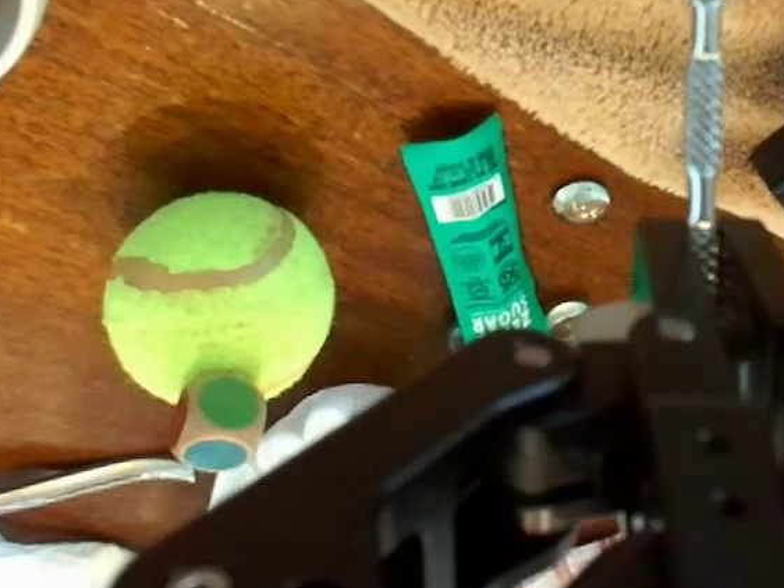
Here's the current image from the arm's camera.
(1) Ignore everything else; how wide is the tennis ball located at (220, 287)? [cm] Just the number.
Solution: 6.2
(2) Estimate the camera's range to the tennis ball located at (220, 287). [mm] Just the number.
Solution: 273
